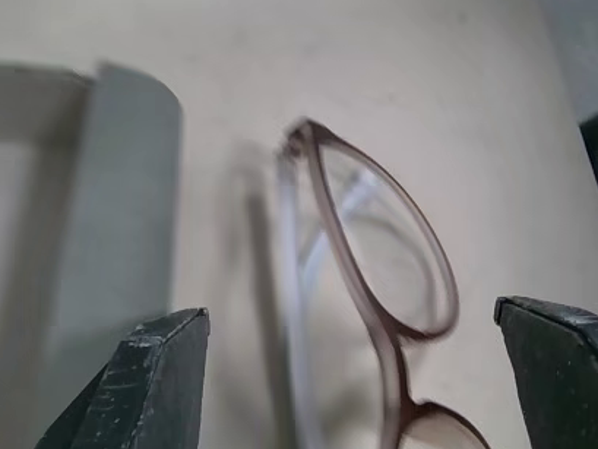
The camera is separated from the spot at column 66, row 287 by 0.105 metres.
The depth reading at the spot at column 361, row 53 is 0.171 metres.
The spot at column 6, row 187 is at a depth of 0.132 metres.
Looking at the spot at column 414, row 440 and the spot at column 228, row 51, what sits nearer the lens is the spot at column 414, row 440.
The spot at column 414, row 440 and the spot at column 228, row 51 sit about 0.112 metres from each other.
